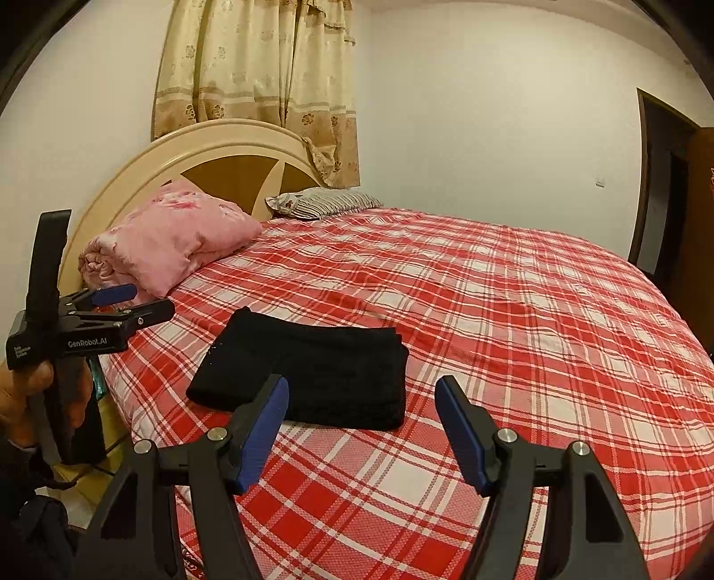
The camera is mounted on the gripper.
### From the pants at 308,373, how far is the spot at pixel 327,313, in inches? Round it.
8

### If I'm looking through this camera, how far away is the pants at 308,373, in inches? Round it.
13

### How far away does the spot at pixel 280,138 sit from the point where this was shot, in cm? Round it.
121

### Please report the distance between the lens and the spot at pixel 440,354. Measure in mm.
402

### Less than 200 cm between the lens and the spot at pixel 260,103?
yes

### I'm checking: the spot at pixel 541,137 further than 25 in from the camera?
yes

